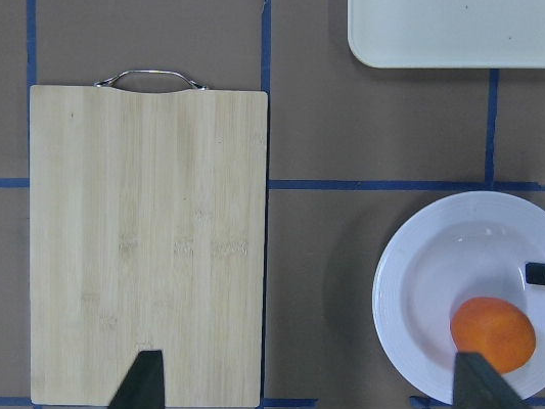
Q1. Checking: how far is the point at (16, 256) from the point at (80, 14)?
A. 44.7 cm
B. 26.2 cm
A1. B

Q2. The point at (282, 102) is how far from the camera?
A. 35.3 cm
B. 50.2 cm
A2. B

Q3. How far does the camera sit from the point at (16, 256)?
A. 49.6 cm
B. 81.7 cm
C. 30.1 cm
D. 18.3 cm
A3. A

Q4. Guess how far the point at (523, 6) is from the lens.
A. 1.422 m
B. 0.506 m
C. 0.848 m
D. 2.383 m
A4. B

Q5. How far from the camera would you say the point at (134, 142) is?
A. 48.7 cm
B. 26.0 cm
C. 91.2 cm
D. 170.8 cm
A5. A

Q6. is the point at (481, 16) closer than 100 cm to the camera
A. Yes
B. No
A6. A

